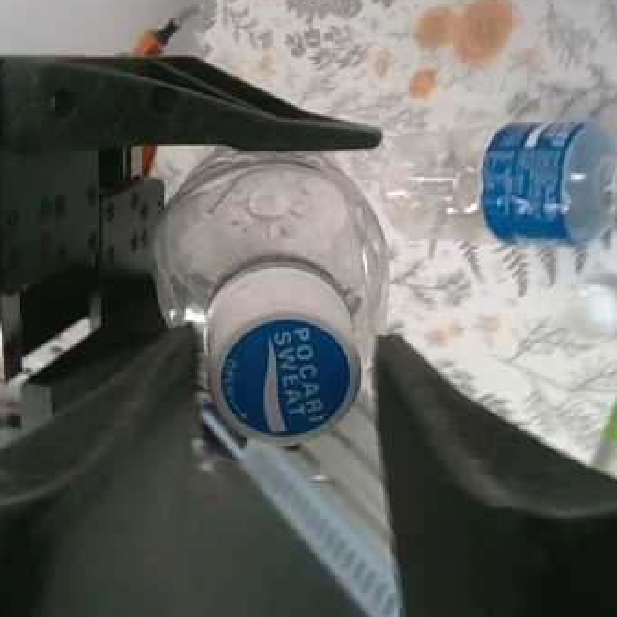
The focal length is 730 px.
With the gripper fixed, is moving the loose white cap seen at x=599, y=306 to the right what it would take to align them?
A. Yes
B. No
B
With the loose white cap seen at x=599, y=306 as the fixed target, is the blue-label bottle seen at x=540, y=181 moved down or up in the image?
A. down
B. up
A
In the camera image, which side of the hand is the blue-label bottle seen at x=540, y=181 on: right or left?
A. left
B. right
B
